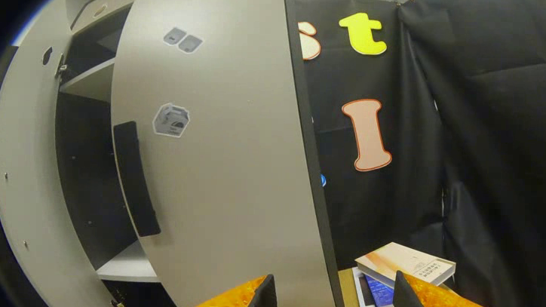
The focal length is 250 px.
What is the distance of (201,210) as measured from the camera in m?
0.288

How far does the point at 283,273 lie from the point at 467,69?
34.51 inches

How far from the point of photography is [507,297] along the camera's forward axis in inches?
15.51

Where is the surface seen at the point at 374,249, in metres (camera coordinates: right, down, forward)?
(0.401, 0.446, 0.836)

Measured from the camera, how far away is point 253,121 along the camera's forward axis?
0.300 meters

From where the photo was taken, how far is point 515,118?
41.5 cm

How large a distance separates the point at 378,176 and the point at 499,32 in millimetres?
764

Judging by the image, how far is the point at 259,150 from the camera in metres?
0.302

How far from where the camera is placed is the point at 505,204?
0.490 meters

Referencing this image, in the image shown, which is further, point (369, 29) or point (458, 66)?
point (369, 29)

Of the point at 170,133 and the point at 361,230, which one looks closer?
the point at 170,133

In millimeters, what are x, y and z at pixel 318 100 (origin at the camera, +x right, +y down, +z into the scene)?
(155, -217, 827)

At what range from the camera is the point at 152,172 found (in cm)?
27.4

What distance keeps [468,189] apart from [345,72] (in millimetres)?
735

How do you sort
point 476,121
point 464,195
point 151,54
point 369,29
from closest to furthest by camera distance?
point 151,54 < point 476,121 < point 464,195 < point 369,29

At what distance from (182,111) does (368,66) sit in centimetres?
82.8

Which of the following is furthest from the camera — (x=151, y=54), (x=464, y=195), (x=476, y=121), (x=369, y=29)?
(x=369, y=29)

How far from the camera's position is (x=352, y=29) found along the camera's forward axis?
866 mm

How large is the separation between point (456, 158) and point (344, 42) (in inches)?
28.01

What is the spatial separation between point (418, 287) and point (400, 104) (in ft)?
3.123

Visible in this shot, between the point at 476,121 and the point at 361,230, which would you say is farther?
the point at 361,230

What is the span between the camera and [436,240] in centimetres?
78.3

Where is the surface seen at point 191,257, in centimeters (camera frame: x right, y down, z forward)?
(-11.9, 15.3, 28.5)
